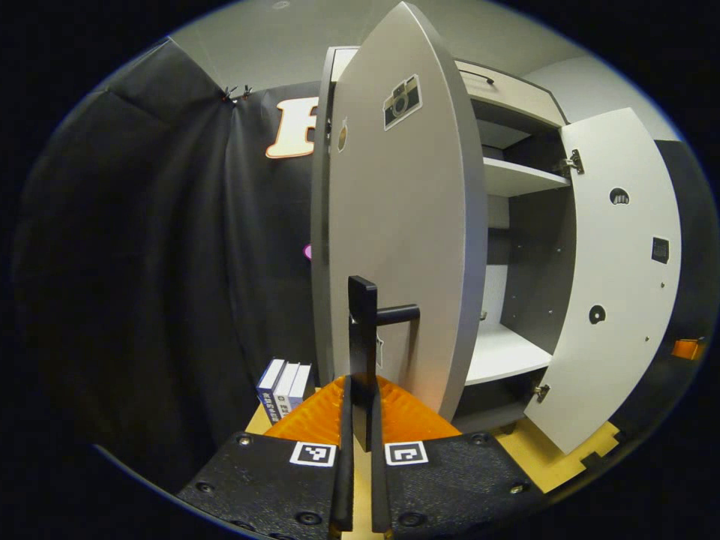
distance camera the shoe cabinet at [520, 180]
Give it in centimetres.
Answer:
It's roughly 36.1 centimetres from the lens.
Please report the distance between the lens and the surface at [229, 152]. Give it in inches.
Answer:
26.5 inches, roughly.
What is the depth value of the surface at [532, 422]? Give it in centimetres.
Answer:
Looks like 38.2 centimetres.
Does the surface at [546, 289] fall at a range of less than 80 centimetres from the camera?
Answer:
Yes
